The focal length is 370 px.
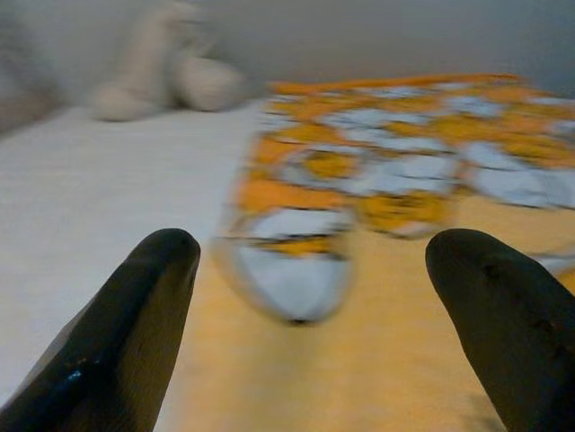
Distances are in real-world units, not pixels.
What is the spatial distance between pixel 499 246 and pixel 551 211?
457 millimetres

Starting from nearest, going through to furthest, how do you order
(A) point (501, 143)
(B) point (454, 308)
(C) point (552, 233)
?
(B) point (454, 308), (C) point (552, 233), (A) point (501, 143)

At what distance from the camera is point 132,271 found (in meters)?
0.07

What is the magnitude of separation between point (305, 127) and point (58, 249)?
556mm

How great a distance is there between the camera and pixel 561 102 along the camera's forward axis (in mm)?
852

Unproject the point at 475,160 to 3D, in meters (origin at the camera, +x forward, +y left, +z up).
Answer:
(0.604, -0.313, 0.087)

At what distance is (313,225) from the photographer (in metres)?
0.46

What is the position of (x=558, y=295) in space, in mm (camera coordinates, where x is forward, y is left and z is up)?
(66, -49, -15)

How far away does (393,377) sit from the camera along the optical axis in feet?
0.88

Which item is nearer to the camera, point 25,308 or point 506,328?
point 506,328

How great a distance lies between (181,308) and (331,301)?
258 mm

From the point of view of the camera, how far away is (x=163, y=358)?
0.08 m

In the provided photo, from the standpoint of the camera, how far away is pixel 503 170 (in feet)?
1.84

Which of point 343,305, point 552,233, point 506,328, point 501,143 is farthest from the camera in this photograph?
point 501,143

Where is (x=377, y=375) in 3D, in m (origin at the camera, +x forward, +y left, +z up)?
(0.270, -0.067, -0.119)

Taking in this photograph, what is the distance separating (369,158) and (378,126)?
8.32 inches

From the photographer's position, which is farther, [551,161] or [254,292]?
[551,161]

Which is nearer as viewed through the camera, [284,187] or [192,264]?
[192,264]

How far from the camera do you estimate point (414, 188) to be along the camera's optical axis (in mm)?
532

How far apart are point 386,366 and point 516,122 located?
2.324ft

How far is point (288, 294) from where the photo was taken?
341 millimetres

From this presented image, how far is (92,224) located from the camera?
0.55 meters

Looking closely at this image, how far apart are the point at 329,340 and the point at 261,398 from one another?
0.252ft
